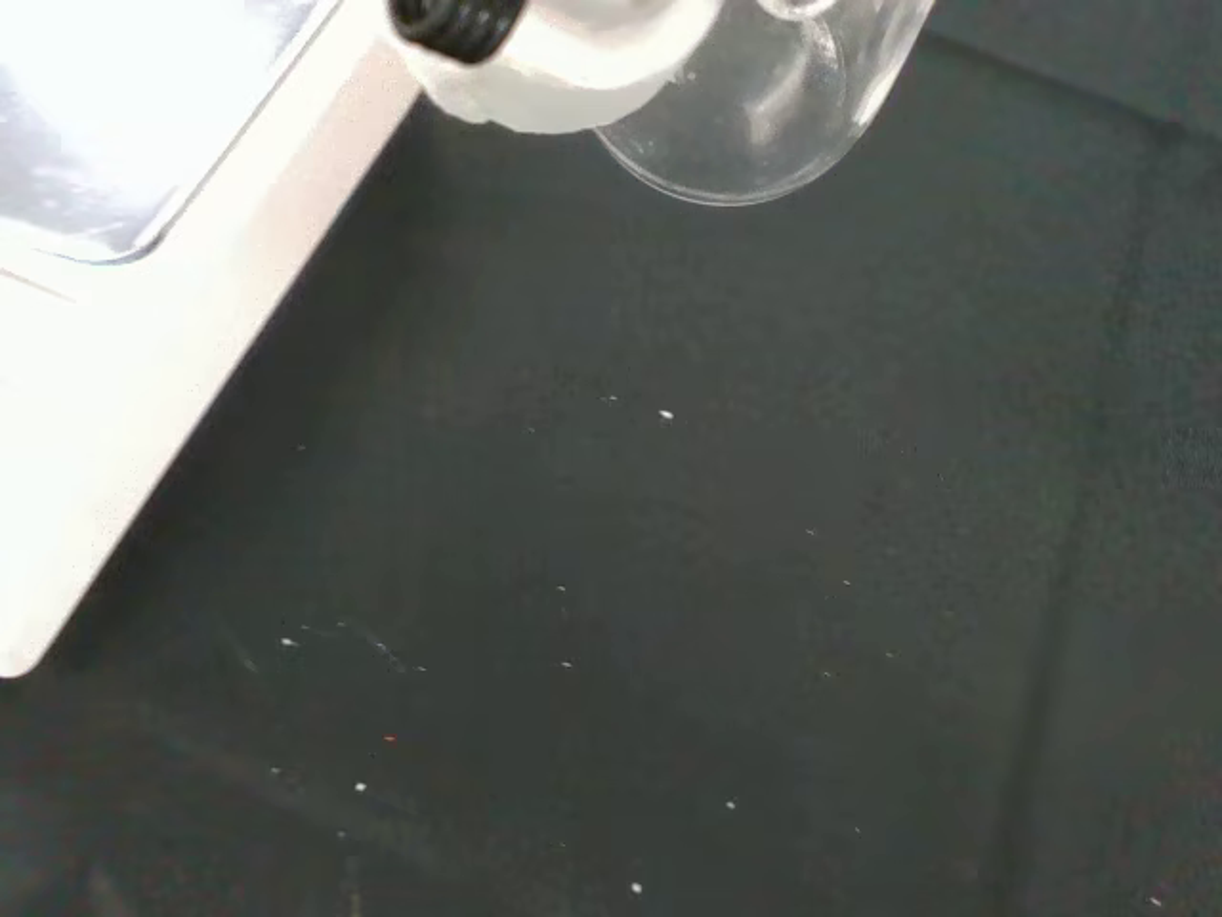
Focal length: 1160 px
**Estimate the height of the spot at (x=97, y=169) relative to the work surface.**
3.0 in

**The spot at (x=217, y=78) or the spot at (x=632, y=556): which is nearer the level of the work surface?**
the spot at (x=632, y=556)

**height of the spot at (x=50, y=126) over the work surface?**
3.0 in

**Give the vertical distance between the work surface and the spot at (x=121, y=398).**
2.2 in

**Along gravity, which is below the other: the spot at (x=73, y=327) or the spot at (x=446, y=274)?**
the spot at (x=446, y=274)

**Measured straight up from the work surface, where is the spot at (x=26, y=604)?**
1.5 in

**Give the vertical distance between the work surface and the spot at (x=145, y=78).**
2.9 in

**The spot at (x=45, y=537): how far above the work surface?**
1.9 in

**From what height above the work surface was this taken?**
12.8 in

